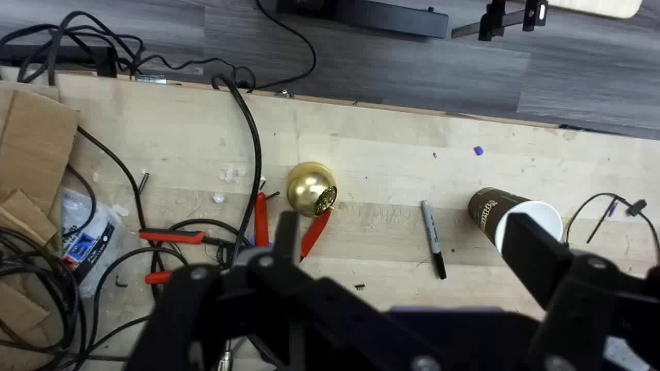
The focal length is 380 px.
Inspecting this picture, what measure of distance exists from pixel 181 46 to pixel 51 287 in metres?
1.014

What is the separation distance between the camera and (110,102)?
481 mm

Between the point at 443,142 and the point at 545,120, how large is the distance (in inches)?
49.40

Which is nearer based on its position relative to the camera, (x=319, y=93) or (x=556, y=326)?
(x=556, y=326)

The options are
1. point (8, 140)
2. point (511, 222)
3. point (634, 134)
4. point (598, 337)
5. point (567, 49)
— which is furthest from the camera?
point (634, 134)

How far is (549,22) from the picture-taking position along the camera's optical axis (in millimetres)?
1454

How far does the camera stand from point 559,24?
1461 millimetres

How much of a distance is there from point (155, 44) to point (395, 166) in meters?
1.103

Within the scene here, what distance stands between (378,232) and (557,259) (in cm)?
45.1

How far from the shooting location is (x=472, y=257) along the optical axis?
607mm

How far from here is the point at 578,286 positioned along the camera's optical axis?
0.097m

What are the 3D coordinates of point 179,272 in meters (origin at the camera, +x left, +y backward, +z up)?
(0.043, -0.107, -0.025)

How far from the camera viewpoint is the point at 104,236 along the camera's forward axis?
1.679 feet

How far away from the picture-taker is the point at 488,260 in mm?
612

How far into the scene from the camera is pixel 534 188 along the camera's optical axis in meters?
0.590

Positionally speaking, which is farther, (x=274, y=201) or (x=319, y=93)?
(x=319, y=93)

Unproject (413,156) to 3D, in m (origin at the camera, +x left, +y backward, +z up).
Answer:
(-0.119, -0.552, 0.043)

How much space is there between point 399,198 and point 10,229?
50.3 centimetres

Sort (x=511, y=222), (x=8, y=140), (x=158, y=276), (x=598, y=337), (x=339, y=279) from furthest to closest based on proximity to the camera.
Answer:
(x=339, y=279)
(x=158, y=276)
(x=8, y=140)
(x=511, y=222)
(x=598, y=337)

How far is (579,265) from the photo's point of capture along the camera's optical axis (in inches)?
4.51

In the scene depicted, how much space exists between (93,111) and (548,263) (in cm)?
53.1

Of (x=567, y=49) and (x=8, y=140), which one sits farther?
(x=567, y=49)

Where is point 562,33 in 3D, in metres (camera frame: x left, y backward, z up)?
(-0.895, -1.472, 0.597)
